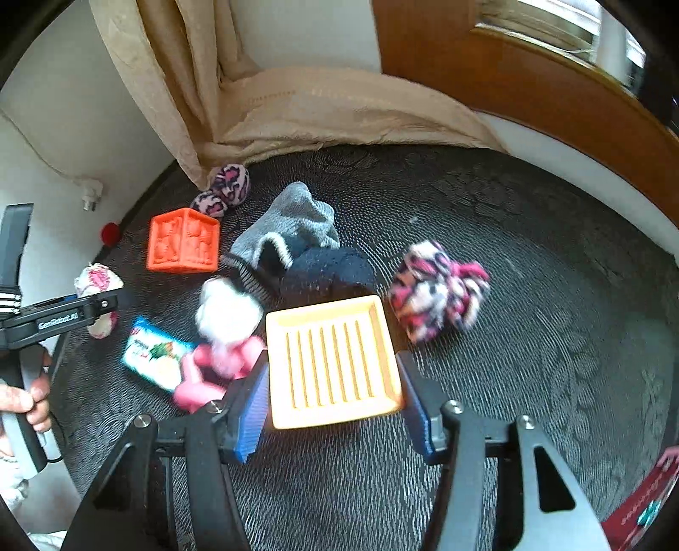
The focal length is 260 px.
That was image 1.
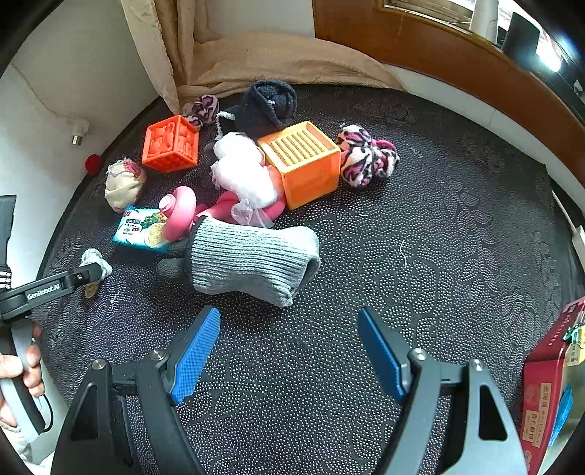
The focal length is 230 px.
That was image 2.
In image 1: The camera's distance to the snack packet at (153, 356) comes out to 18.3 cm.
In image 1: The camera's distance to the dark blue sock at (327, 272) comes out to 15.6 cm.
